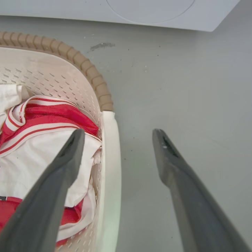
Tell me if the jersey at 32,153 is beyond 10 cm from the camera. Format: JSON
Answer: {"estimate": true}
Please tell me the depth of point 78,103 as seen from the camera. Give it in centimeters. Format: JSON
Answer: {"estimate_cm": 24.9}
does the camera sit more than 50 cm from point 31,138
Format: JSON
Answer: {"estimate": false}
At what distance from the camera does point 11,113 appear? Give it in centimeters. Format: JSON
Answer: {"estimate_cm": 22.7}
